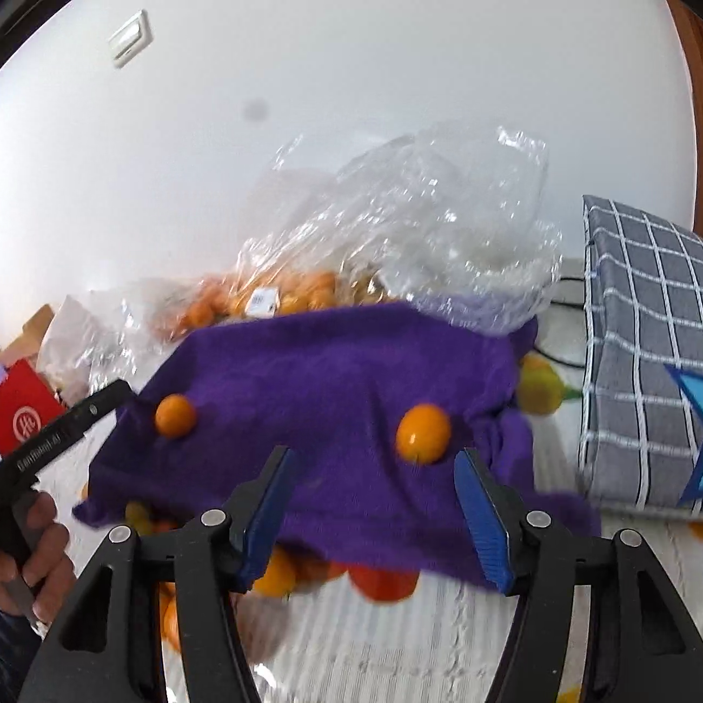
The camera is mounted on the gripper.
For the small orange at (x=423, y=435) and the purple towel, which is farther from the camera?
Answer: purple towel
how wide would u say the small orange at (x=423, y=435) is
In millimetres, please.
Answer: 31
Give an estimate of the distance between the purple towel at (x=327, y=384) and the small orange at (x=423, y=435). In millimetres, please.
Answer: 116
